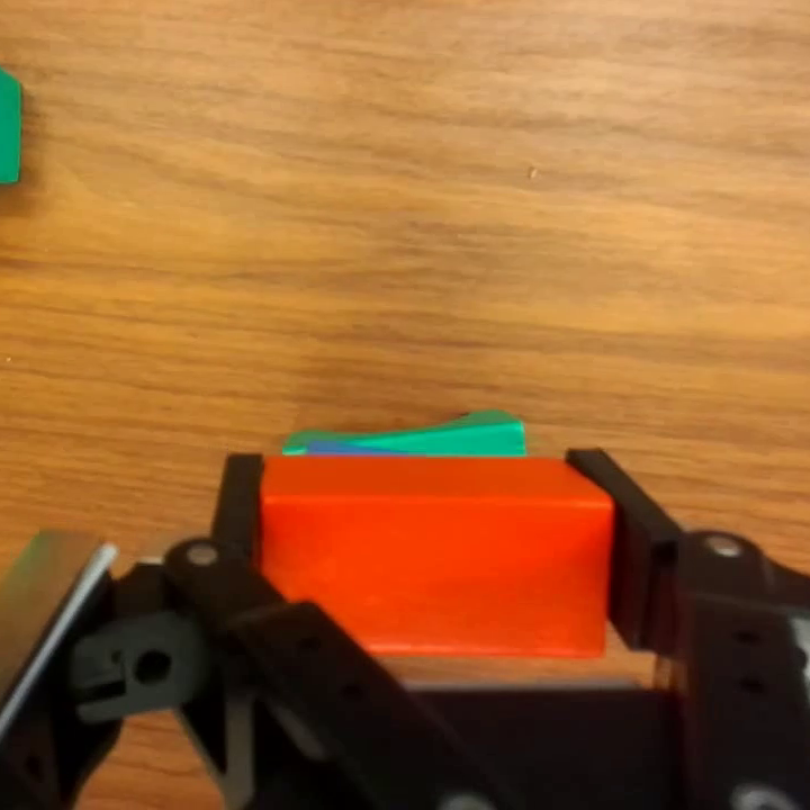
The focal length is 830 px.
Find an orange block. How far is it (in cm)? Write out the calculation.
Pixel: (444, 549)
Edge pixels: (433, 654), (436, 458)
Size in pixels = sqrt((436 - 433)^2 + (654 - 458)^2) = 196 px
Actual size: about 3.5 cm
Depth = focal length * actual size / size in pixels = 830 * 3.5 / 196 = 14.8 cm
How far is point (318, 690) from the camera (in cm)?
8.6
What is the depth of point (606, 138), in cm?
22.2
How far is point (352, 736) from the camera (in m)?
0.077
